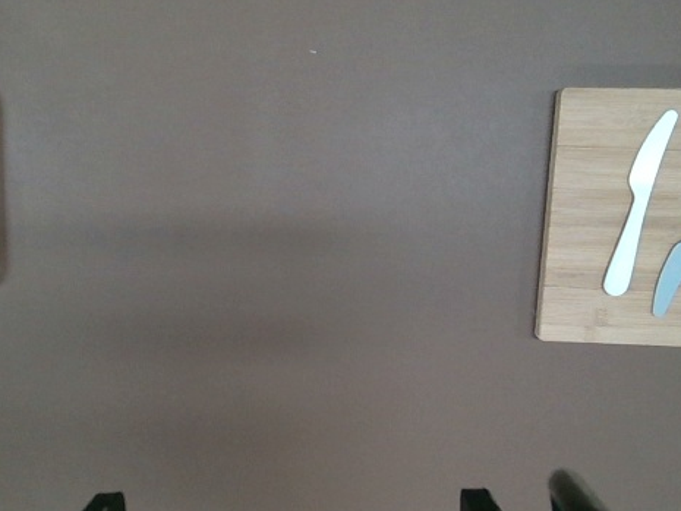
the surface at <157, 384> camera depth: 0.596 m
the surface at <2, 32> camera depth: 0.560 m
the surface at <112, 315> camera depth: 0.590 m
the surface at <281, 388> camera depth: 0.589 m
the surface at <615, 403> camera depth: 0.572 m
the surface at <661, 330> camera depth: 0.549 m
